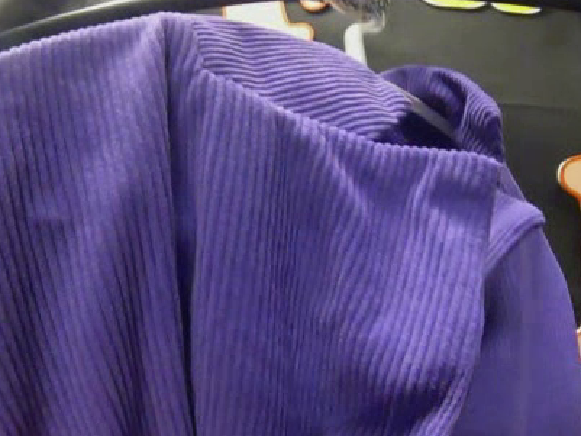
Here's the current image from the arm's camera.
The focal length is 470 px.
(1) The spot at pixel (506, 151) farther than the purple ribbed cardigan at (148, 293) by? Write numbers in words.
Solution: forty-two centimetres
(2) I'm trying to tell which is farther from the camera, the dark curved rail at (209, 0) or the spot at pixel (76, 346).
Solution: the dark curved rail at (209, 0)
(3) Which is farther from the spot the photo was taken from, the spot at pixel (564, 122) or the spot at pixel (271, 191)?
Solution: the spot at pixel (564, 122)
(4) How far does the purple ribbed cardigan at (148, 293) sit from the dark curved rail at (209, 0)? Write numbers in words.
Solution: twenty centimetres
